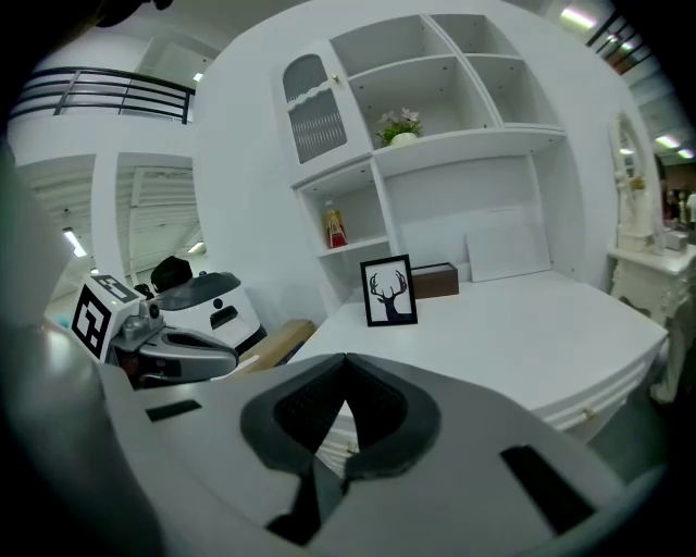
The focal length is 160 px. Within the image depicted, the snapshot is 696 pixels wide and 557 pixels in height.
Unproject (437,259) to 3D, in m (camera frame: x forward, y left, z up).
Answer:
(0.669, -0.387, 0.073)

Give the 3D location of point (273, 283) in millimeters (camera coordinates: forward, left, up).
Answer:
(1016, 493, -47)

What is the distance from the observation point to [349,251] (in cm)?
78.9

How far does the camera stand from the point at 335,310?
2.174 ft

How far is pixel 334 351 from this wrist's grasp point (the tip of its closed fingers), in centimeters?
35.1

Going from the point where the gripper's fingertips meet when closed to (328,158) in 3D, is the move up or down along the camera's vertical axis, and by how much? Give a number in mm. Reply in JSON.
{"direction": "up", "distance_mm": 422}

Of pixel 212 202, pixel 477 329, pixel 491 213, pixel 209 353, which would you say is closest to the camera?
pixel 209 353

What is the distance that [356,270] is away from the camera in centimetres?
80.4

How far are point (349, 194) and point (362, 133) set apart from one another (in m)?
0.309

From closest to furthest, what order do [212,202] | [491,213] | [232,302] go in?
[491,213], [232,302], [212,202]

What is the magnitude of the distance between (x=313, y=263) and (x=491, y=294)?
0.643 metres

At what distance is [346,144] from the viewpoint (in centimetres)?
42.0

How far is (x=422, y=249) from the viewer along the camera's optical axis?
68.3 cm

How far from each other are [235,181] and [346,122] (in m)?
0.986

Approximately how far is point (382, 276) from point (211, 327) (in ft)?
2.742

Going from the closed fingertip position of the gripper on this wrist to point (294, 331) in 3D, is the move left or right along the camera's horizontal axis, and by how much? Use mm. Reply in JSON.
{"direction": "left", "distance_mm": 270}

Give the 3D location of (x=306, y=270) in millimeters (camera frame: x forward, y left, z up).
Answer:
(900, 240, 32)

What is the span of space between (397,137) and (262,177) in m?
0.811

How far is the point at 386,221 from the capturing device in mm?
469

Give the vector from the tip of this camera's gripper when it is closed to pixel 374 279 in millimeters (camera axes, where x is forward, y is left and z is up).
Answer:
(396, -85, 44)

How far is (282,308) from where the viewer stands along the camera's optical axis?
104.4 centimetres

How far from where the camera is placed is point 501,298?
16.52 inches

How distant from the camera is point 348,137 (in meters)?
0.412

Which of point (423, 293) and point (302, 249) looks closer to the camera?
point (423, 293)

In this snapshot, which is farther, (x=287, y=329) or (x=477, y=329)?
(x=287, y=329)

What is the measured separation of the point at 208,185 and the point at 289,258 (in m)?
1.138
